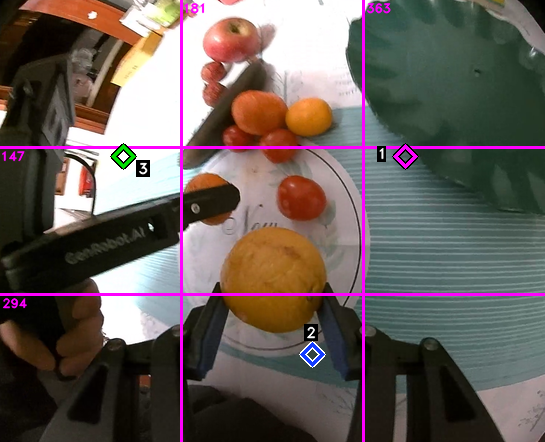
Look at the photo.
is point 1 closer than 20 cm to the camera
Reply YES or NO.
YES.

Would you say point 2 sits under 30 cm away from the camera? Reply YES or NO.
YES.

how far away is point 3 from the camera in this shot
Roughly 36.6 cm.

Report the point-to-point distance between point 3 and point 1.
Roughly 46.3 cm.

